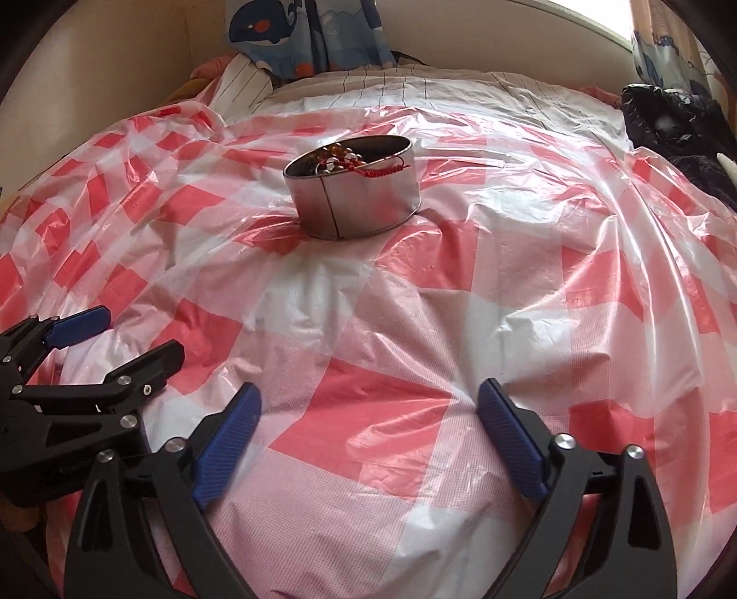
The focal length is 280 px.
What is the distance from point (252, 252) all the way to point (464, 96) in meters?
0.637

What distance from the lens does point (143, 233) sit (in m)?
0.194

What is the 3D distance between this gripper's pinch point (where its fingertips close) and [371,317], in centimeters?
3.4

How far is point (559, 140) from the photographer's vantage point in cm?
29.9

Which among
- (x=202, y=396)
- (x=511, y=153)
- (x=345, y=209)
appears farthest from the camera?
(x=511, y=153)

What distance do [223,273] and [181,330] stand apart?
0.047 metres

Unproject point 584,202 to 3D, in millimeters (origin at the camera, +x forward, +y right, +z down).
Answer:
(170, 173, -86)

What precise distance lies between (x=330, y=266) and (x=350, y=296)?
0.027 metres

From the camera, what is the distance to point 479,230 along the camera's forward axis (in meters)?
0.162

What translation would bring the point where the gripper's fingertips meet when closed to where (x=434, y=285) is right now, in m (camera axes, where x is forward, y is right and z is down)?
(0.016, 0.032, -0.049)

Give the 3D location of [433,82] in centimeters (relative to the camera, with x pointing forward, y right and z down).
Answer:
(53.6, 16.0, -57.4)

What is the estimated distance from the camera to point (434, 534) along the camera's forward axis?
69mm

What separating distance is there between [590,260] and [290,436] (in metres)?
0.188

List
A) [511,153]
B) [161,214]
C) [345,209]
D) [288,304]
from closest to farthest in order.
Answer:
[288,304] < [345,209] < [161,214] < [511,153]

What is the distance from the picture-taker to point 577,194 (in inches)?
7.00

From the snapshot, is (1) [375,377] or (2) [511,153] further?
(2) [511,153]

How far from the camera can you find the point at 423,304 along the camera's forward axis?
5.48 inches

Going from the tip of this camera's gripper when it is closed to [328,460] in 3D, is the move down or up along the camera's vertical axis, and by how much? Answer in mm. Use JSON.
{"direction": "down", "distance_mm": 18}

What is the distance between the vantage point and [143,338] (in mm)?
135

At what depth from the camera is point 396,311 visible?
0.139 meters

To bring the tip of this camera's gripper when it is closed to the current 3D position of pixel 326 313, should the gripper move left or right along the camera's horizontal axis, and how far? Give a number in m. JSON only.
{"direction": "left", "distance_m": 0.023}

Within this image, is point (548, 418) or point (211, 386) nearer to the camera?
point (548, 418)

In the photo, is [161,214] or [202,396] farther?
[161,214]

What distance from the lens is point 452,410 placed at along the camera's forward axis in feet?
0.339

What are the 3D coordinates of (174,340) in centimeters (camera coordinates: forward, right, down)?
(12.6, -10.6, 1.7)

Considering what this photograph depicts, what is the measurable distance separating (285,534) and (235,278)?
14.6cm

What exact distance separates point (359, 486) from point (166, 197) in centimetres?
29.7
